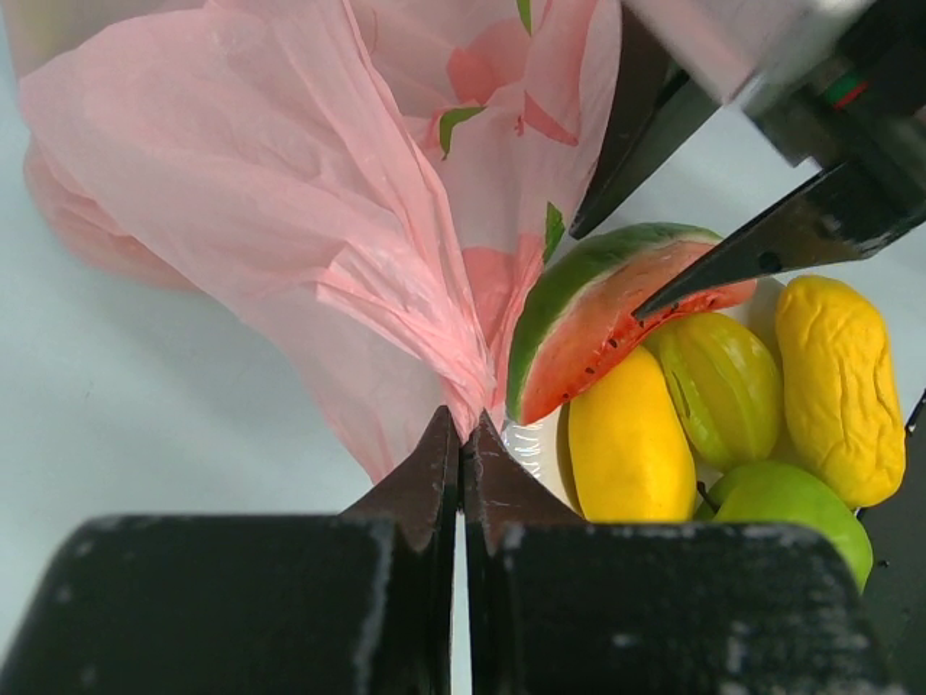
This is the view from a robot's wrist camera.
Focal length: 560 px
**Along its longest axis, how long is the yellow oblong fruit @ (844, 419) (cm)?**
11.8

